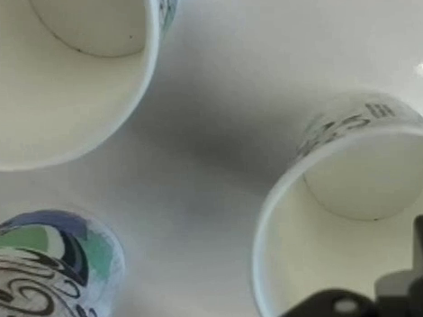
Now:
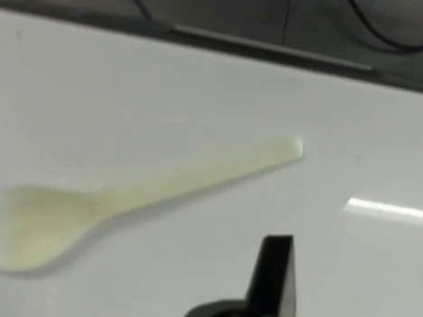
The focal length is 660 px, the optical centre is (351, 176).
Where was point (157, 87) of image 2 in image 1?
out of view
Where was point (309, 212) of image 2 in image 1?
out of view
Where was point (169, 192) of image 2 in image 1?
out of view
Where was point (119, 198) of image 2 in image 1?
out of view
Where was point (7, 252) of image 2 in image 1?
out of view
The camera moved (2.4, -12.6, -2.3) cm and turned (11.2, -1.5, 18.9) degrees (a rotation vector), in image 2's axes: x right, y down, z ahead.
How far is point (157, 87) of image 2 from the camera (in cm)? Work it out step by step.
In image 1: out of view, so can't triangulate
Estimated depth ≈ 29.5 cm
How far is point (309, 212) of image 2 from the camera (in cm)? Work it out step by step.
In image 1: out of view, so can't triangulate
Estimated depth ≈ 30.9 cm
